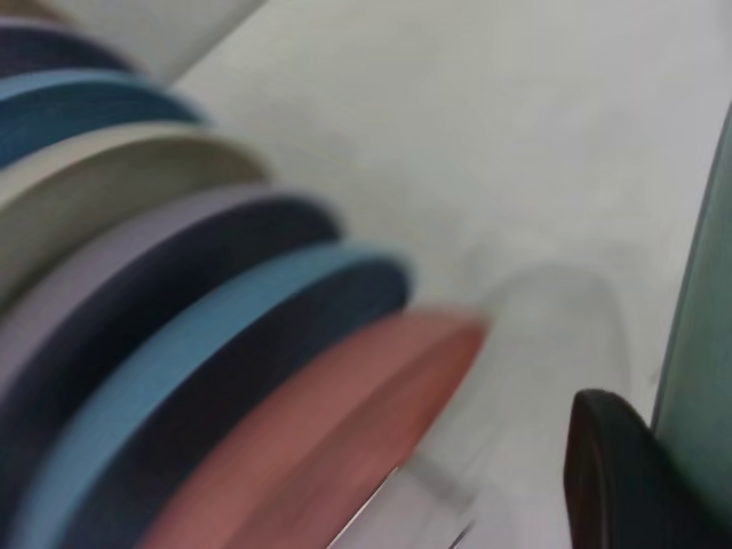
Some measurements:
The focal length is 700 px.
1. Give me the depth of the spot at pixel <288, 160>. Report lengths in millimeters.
about 433 mm
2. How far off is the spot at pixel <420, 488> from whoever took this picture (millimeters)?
about 373 mm
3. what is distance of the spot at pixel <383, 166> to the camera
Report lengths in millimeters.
about 432 mm
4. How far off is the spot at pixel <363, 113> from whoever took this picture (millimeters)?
about 444 mm
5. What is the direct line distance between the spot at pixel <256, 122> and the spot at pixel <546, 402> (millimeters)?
about 243 mm
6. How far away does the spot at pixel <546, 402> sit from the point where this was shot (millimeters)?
about 386 mm
